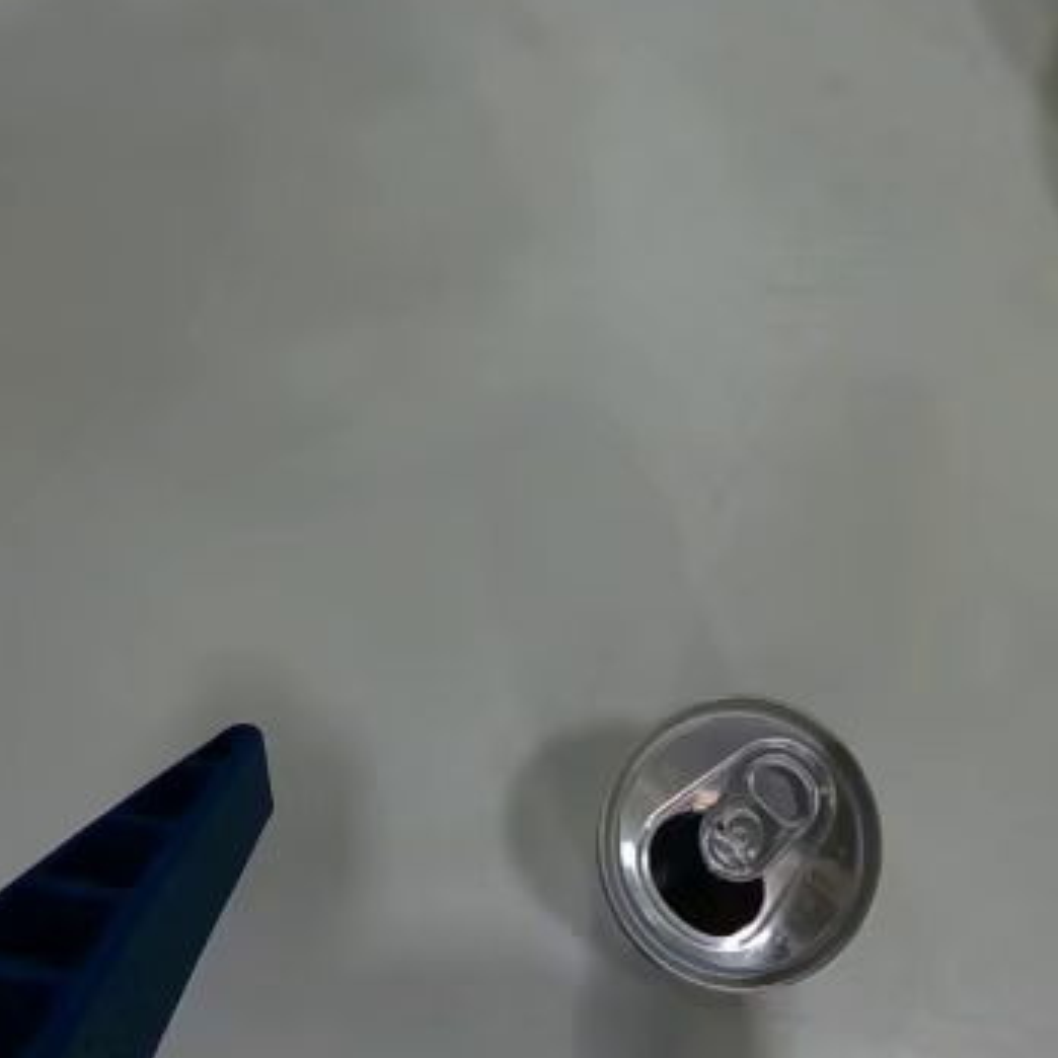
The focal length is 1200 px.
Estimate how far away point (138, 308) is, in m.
0.361
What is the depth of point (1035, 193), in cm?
41.7
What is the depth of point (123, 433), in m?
0.343
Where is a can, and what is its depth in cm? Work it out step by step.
Location: (719, 843)
Edges: (740, 697), (740, 989)
Size in the image = 989 - 697 = 292 px
Actual size ≈ 5.1 cm
Depth = focal length · actual size / size in the image = 1200 · 5.1 / 292 = 21.0 cm
